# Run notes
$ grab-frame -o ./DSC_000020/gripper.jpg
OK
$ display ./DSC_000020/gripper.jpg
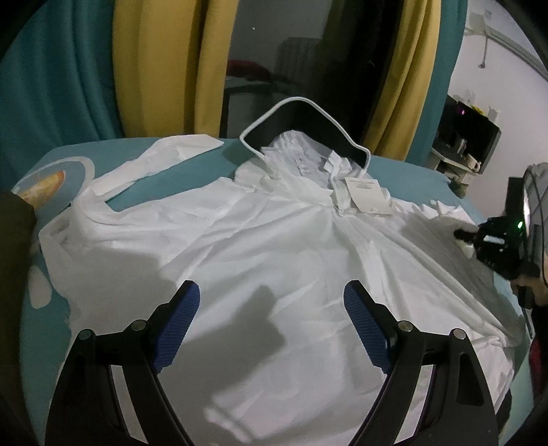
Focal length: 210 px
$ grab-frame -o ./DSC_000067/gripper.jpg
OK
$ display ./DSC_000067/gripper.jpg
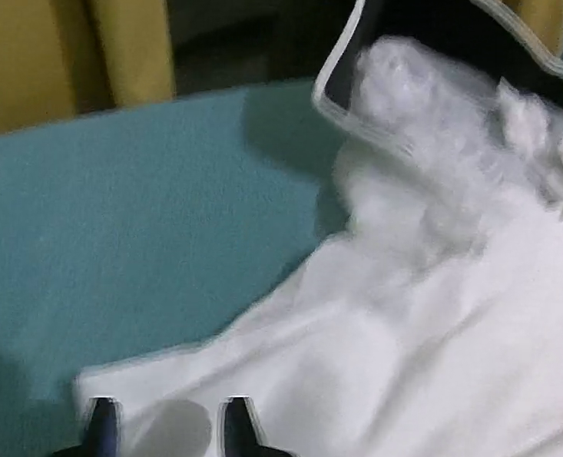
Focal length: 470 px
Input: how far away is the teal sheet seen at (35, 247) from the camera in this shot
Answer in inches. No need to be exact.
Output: Roughly 8 in.
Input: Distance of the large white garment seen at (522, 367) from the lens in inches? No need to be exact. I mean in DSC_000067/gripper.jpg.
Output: Roughly 7 in.
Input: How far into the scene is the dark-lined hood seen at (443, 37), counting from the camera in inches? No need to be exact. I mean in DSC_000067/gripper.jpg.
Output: Roughly 12 in.
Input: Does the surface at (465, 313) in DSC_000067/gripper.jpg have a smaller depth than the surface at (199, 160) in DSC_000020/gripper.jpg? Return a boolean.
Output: True
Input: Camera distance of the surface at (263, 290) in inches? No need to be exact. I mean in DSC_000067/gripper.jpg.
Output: Roughly 8 in.
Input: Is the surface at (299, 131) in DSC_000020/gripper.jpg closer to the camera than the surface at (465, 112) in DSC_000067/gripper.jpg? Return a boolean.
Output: False
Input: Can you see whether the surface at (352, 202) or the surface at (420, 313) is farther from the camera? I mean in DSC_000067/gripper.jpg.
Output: The surface at (352, 202).
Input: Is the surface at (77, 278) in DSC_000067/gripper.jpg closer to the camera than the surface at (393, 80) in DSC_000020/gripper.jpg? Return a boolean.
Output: True
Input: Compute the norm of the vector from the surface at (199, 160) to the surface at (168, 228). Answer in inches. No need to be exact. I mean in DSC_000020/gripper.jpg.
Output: Roughly 6 in.
